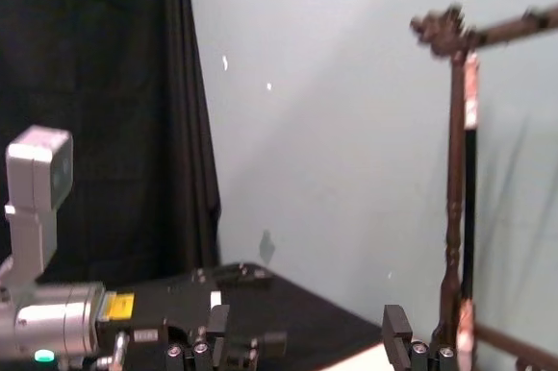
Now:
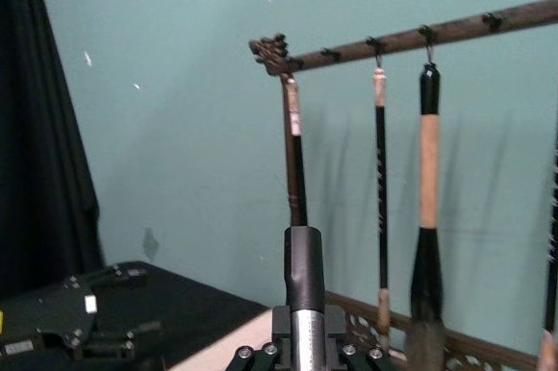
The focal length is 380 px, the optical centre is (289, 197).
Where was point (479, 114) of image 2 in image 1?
out of view
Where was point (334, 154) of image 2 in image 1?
[501, 159]
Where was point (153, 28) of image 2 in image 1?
[291, 26]
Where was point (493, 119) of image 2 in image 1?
out of view
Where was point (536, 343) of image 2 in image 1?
out of view
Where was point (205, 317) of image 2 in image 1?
[322, 333]
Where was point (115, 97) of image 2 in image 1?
[247, 98]
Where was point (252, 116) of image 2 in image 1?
[395, 115]
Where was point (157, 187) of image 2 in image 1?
[279, 190]
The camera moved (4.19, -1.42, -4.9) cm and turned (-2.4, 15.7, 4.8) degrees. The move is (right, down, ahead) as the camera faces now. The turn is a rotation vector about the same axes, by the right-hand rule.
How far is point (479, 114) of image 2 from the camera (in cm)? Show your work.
Same point in image 1: out of view, so can't triangulate
Depth by eye: about 35.0 cm
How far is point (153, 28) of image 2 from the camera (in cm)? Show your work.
Same point in image 1: (291, 26)
Lens distortion: small
Corrected for the turn = (291, 26) rotated by (2.4, -15.7, -4.8) degrees = (167, 4)
Shift in y = 4 - 28 = -24 px
Pixels from centre = 4 - 197 = -193 px
Depth = (focal length * move down - pixels from centre * move ahead) / shift = (380 * (-1.42) - (-193) * (-4.9)) / (-24) = (-539.6 - 945.7) / (-24) = -1485.3 / (-24) = 61.9 cm
